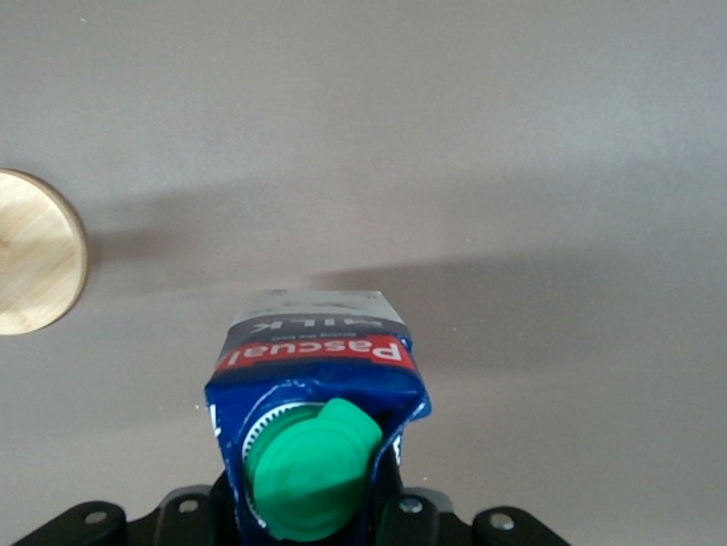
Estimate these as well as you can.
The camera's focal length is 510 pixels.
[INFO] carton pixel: (313, 404)
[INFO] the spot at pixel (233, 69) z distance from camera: 36 cm
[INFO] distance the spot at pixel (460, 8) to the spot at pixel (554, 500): 39 cm
